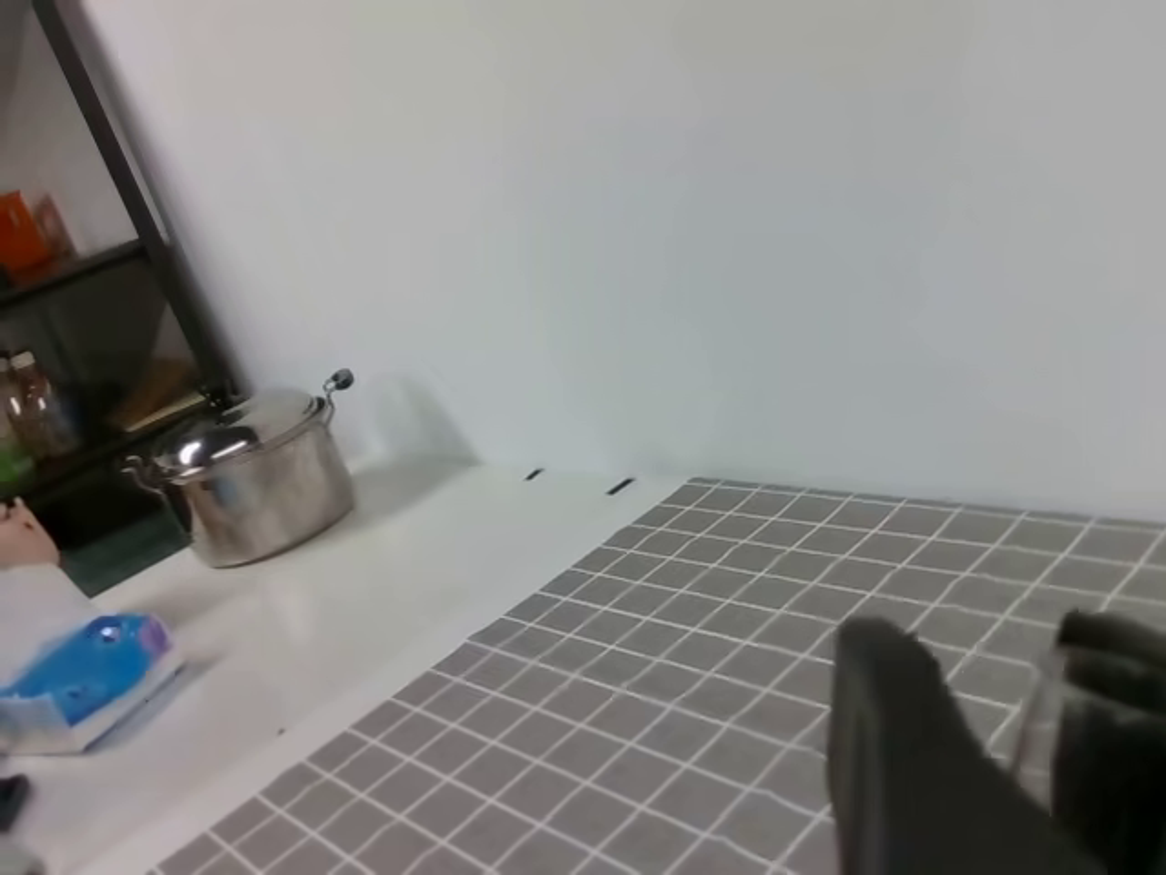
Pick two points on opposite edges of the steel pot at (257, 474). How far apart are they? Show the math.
True span ≈ 18.1 cm
Edge pixels: (231, 407), (288, 547)
Apparent span = √((288 − 231)² + (547 − 407)²) = 151 px
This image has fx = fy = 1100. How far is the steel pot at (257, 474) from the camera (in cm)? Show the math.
Depth = focal length × true span ÷ apparent span = 1100 × 18.1 ÷ 151 = 131.9 cm
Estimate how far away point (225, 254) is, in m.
1.560
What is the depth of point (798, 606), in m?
0.766
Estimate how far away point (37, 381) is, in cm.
185.6
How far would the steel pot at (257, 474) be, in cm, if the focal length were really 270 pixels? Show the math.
Depth = focal length × true span ÷ apparent span = 270 × 18.1 ÷ 151 = 32.4 cm
